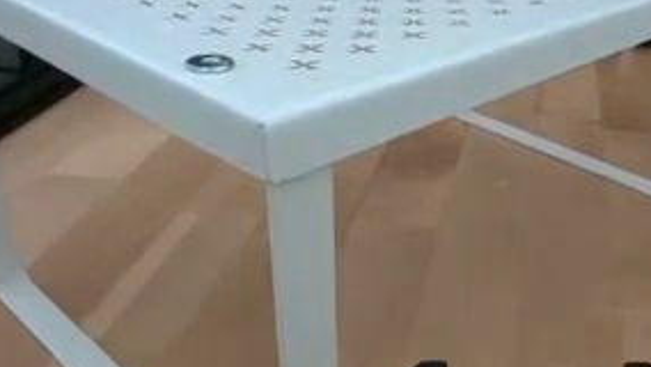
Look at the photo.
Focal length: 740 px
Could you figure out which of the surface at x=496, y=24 and the surface at x=537, y=290 is farther away?
The surface at x=537, y=290 is further away.

Could you figure out which of the surface at x=255, y=340 and the surface at x=131, y=246 is farther away?
The surface at x=131, y=246 is further away.

Could you figure out which of the surface at x=276, y=214 and the surface at x=251, y=37 is farther away?
The surface at x=251, y=37 is further away.

Depth reading at the surface at x=427, y=118 (inches)?
6.5 inches.

Taking depth into account, what's the distance between the surface at x=537, y=290 and the surface at x=255, y=340 (inches)?
approx 5.3 inches

